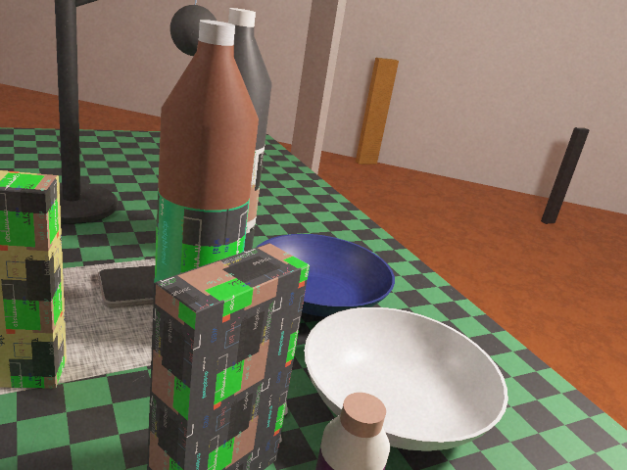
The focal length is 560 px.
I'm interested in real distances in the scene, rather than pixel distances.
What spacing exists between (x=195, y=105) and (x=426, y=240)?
2249 mm

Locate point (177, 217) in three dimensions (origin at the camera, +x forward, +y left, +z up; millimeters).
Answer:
(510, 124, 16)

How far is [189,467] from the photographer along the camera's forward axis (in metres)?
0.362

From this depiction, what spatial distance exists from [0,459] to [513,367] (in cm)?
50.5

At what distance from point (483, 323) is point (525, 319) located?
1528 mm

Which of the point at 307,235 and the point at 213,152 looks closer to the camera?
the point at 213,152

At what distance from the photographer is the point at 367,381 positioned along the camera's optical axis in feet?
1.832

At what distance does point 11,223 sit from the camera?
0.418 meters

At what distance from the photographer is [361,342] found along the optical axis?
59.0 centimetres

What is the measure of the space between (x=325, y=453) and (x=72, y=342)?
0.978 ft

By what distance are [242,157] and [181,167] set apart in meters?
0.054

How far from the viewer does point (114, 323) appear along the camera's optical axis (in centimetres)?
58.6

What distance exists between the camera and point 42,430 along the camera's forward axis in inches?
17.61

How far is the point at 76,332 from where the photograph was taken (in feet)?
1.848

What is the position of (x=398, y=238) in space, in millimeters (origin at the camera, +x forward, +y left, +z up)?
(2595, -395, -16)

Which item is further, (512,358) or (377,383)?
(512,358)

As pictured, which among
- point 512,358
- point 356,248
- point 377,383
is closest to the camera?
point 377,383

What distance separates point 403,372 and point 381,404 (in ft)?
0.652

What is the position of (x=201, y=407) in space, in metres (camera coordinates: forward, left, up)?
(0.346, 0.070, -0.108)

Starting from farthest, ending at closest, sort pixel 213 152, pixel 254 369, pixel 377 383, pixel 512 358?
pixel 512 358 > pixel 377 383 > pixel 213 152 > pixel 254 369

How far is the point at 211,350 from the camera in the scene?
0.331 m

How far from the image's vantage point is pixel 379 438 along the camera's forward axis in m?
0.381
